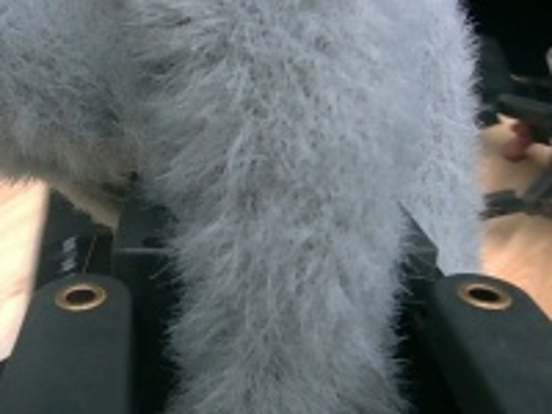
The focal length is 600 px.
the surface at (351, 84) observed depth (millimetres) ... 79
the surface at (354, 285) distance to camera (millimetres) ... 78
the surface at (514, 197) depth estimate (millimetres) ... 477
distance between the surface at (514, 197) and the surface at (354, 285) (millimetres) ... 433
camera proximity the surface at (249, 75) vs the surface at (12, 202) ... surface at (249, 75)
3D distance between the surface at (351, 84) and the surface at (310, 409) (millimetres) ... 42
the surface at (247, 407) camera distance (millimetres) ... 76
the surface at (310, 409) observed depth (millimetres) ... 76
